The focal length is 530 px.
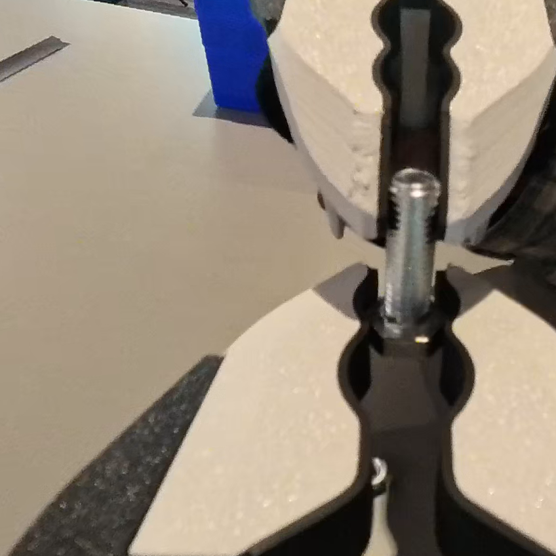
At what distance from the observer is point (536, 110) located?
0.103 meters

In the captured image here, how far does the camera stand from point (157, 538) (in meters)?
0.068

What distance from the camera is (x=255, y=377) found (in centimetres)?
9.3

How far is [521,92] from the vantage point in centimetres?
10.2

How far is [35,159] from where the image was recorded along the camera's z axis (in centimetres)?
43.3

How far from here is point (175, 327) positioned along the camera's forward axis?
29.8cm

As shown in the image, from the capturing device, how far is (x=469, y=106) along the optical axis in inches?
3.88
